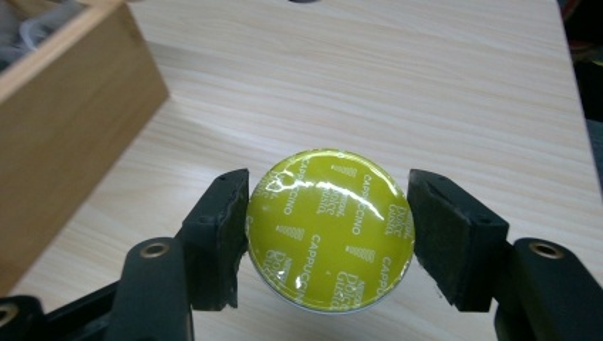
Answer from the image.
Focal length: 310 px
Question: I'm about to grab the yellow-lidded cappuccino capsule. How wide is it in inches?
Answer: Around 1.8 inches, I'd say.

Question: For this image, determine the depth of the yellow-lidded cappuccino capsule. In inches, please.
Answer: Close to 3.2 inches.

